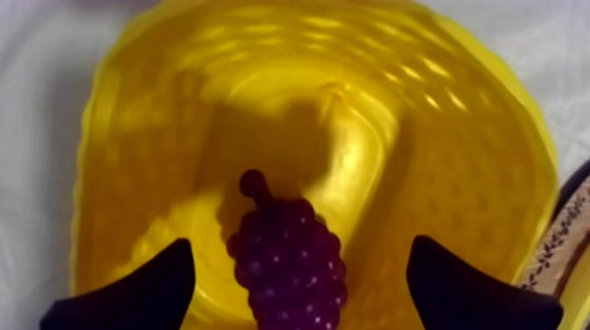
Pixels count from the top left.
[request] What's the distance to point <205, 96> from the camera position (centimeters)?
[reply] 18.0 cm
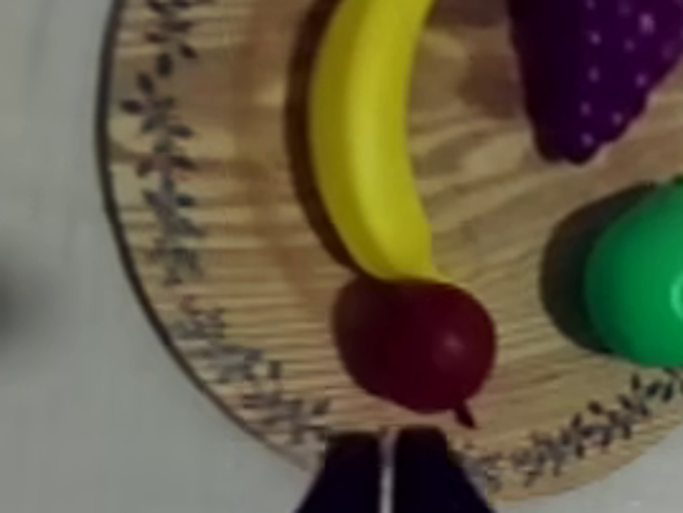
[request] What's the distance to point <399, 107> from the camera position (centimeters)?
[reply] 38.1 cm
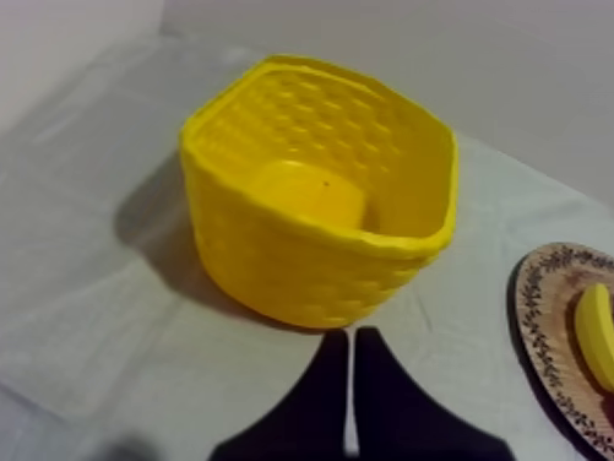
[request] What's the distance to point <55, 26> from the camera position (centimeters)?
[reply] 44.8 cm
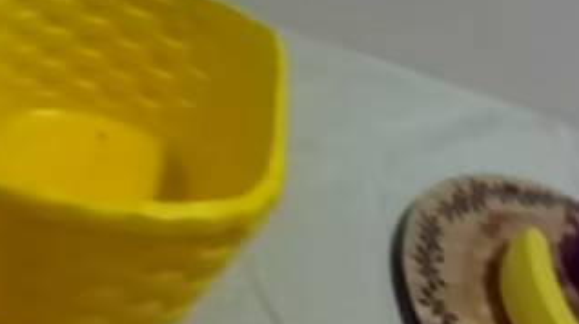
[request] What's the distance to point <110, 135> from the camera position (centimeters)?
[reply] 46.7 cm
